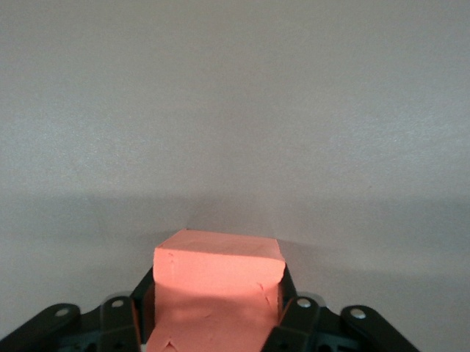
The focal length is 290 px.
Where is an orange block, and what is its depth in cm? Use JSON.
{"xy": [217, 280], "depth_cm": 13.0}
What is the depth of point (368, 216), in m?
0.178
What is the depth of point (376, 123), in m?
0.178
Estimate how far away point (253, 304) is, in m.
0.130
